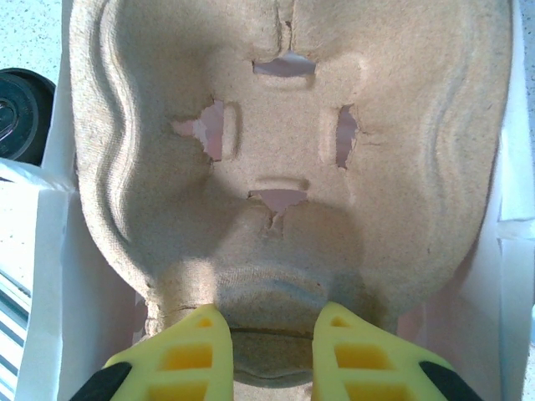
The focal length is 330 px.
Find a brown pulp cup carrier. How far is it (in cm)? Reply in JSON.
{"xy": [284, 150], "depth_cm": 11.8}
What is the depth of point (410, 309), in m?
0.086
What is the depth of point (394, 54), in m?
0.089
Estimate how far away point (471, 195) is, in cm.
7.9
